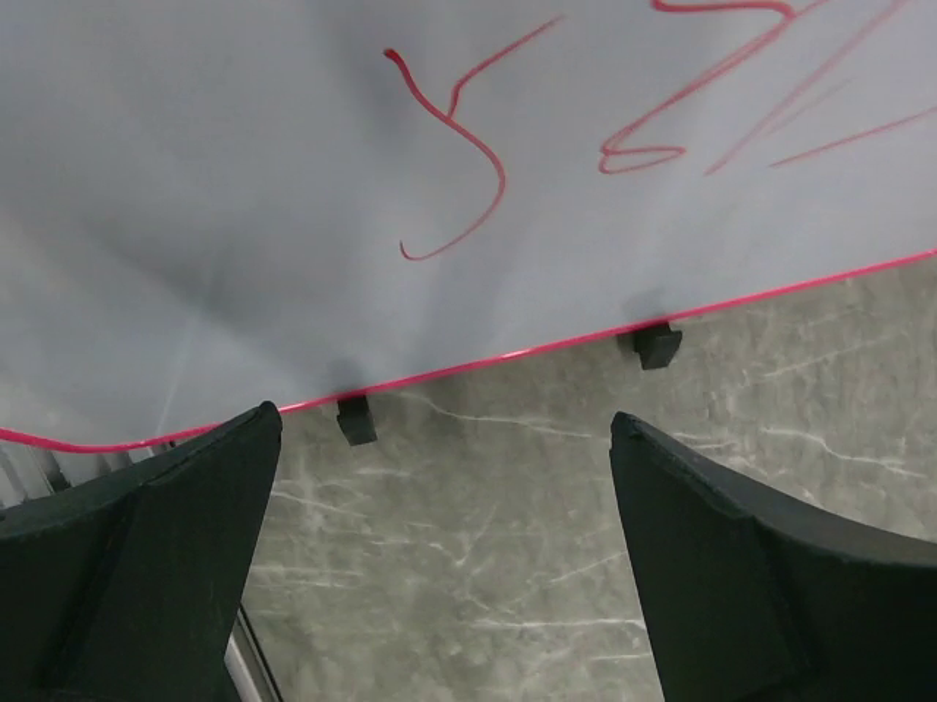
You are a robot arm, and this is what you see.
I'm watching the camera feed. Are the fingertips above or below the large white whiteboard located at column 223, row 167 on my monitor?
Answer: In the picture, the fingertips are below the large white whiteboard located at column 223, row 167.
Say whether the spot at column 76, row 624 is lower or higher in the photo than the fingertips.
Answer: The spot at column 76, row 624 is lower in the photo.
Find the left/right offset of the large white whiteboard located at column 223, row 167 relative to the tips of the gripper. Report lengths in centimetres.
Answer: Roughly 3.7 centimetres left for the large white whiteboard.
